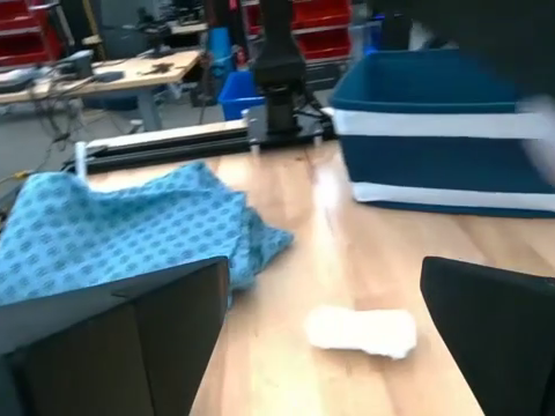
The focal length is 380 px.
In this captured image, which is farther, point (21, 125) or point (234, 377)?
point (21, 125)

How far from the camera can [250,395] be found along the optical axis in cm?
25.9

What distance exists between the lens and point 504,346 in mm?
72

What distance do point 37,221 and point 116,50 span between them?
2.445 m

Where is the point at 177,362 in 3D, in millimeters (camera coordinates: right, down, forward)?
(-20, 31, 75)

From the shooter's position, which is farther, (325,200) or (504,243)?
(325,200)

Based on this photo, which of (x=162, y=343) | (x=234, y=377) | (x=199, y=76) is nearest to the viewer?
(x=162, y=343)

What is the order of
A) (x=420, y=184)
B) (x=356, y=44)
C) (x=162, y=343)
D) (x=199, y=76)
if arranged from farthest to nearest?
(x=356, y=44)
(x=199, y=76)
(x=420, y=184)
(x=162, y=343)

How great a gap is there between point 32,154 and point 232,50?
204.5 centimetres

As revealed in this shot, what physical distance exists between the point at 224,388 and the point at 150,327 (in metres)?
0.229

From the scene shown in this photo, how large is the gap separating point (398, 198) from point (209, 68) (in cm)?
195.5

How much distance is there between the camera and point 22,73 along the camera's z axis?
6.232 ft

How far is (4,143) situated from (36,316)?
13.413 ft

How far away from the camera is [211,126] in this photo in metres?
0.776

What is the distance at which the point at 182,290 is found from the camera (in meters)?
0.078

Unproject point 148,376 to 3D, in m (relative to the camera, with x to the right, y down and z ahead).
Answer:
(-0.022, 0.029, 0.065)

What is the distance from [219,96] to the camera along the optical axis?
6.413 feet

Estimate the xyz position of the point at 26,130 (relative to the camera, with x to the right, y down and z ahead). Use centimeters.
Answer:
(-237.8, -74.1, 364.3)

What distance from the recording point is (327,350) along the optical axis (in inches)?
11.07

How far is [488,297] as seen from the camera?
0.251 ft

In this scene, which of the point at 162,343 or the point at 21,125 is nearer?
the point at 162,343

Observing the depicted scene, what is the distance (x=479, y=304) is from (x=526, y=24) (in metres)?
0.061

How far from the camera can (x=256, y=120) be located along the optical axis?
709mm
